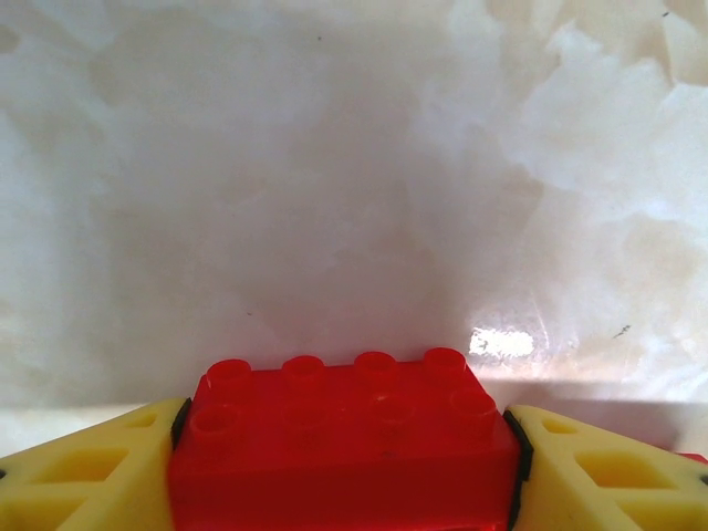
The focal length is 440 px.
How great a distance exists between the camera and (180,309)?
3.80 inches

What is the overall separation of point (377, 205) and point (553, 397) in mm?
73

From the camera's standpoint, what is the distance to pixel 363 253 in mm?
97

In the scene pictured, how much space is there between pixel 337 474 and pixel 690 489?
0.169 ft

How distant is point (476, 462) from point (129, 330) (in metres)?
0.077

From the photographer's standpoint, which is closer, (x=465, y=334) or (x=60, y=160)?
(x=60, y=160)

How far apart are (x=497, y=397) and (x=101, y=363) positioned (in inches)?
3.85

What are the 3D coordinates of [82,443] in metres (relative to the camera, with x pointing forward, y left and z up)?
(0.072, 0.044, -0.029)

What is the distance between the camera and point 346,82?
0.085 meters

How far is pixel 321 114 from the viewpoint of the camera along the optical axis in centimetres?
8.6

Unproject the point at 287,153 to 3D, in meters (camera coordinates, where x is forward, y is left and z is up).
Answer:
(0.088, 0.012, 0.023)

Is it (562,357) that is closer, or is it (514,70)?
(514,70)

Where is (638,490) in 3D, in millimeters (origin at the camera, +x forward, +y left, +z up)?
(60, -41, -31)

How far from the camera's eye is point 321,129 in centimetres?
8.7

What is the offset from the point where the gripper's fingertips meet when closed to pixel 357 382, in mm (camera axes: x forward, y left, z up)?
(2, -2, 10)

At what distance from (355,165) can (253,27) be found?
0.032 m

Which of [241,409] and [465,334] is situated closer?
[241,409]

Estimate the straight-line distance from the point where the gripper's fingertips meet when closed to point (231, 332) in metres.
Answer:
0.034

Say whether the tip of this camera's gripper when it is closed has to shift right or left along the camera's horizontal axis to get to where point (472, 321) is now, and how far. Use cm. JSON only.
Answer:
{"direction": "right", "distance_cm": 3.0}

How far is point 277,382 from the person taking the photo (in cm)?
9.5

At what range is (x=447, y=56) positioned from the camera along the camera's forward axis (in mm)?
86

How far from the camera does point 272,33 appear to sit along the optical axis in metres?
0.081

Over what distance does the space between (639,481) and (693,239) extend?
0.219 feet

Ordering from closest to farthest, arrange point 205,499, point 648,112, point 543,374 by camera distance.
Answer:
point 205,499
point 648,112
point 543,374

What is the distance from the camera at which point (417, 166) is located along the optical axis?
0.302ft

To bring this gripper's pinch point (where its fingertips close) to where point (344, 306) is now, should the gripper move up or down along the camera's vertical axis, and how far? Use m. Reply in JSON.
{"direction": "up", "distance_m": 0.026}

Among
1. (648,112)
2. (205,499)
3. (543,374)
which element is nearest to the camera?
(205,499)
